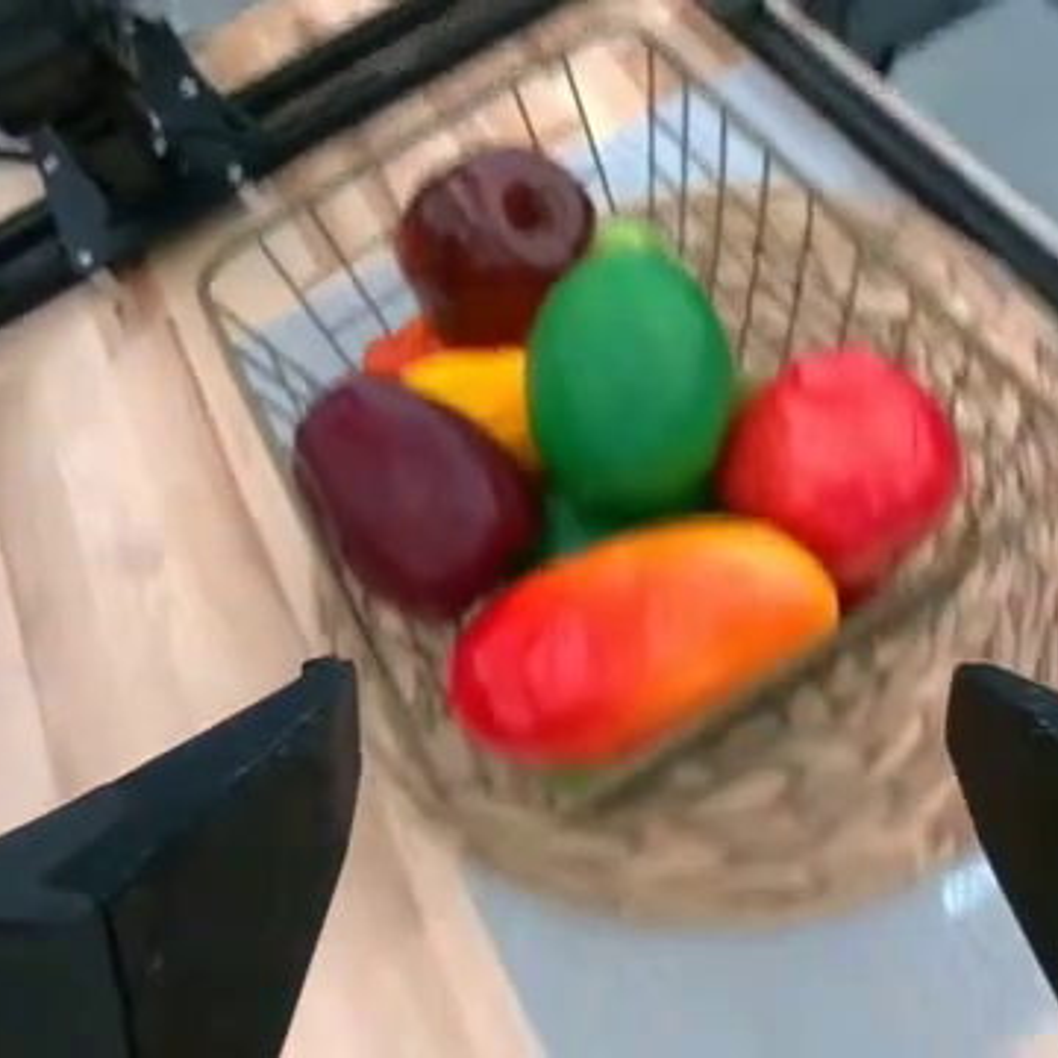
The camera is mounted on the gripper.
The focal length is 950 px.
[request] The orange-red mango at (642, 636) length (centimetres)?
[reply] About 11.5 centimetres
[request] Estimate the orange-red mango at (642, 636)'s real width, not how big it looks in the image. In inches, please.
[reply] About 2.3 inches
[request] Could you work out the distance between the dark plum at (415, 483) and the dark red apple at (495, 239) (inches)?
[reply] About 4.7 inches
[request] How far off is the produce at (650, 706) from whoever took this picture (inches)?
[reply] About 10.7 inches
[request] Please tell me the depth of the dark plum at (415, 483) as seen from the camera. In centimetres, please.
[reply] About 29.5 centimetres
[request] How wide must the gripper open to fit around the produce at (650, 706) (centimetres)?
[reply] About 6.1 centimetres
